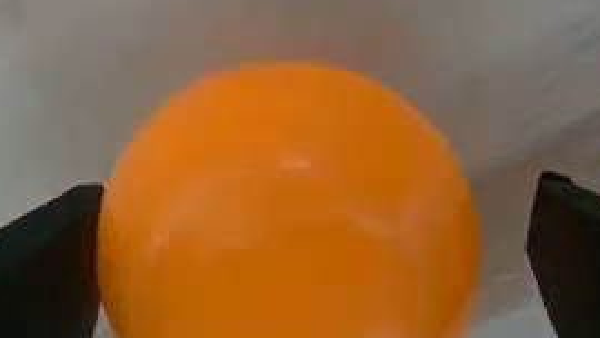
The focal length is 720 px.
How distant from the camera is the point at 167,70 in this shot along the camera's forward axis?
11.7 centimetres

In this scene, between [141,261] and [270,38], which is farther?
[270,38]

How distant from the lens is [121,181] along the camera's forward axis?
96 millimetres

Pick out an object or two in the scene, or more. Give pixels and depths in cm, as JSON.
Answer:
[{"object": "orange ball", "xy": [287, 252], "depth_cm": 9.0}]

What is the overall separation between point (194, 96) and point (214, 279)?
25 millimetres

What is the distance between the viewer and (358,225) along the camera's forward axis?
0.09 m

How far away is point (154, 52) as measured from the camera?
0.382 ft

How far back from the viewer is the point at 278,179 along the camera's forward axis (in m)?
0.09

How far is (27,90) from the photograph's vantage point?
11.8 cm

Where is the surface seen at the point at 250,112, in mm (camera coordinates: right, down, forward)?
(-7, -7, 93)

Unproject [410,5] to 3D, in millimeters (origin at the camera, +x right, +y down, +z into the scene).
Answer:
(17, -26, 115)

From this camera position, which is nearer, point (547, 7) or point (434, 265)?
point (434, 265)

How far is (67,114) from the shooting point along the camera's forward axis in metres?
0.12

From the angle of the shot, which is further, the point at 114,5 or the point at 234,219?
the point at 114,5

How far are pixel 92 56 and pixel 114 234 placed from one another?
36 mm

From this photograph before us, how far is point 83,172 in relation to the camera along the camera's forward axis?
12.3cm

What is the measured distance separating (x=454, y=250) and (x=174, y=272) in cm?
3.6
